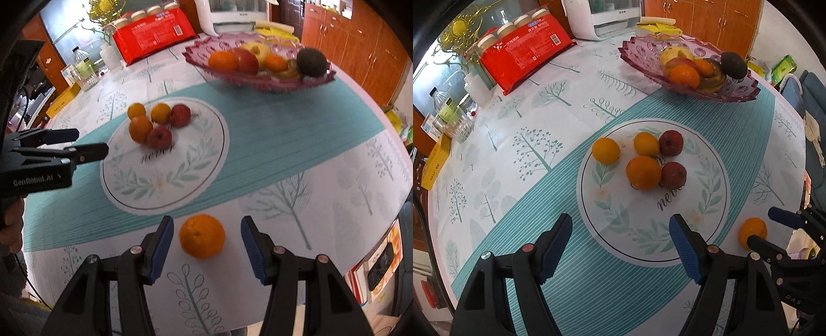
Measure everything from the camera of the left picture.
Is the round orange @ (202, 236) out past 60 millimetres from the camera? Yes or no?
yes

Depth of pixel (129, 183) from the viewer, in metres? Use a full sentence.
Pixel (129, 183) is at a depth of 0.189 metres.

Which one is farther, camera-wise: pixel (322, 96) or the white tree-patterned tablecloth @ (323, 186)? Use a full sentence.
Between pixel (322, 96) and the white tree-patterned tablecloth @ (323, 186), the object deeper in the scene is pixel (322, 96).

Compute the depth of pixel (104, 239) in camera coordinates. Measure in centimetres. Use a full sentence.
The camera sees pixel (104, 239) at a depth of 16.0 centimetres.

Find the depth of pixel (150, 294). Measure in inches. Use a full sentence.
Relative to the camera, pixel (150, 294) sits at a depth of 5.0 inches.

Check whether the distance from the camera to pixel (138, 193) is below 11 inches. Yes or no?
yes

